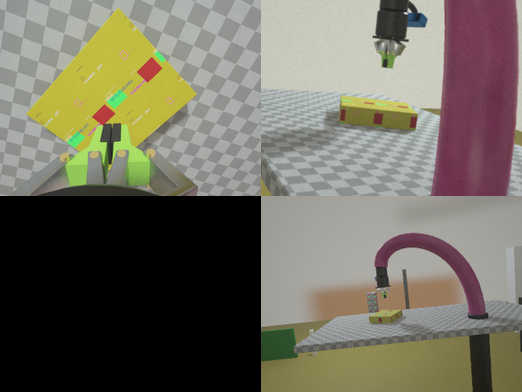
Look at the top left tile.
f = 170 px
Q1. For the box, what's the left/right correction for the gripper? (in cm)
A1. 0.5 centimeters left

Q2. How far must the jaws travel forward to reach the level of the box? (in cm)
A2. ~8.5 centimeters

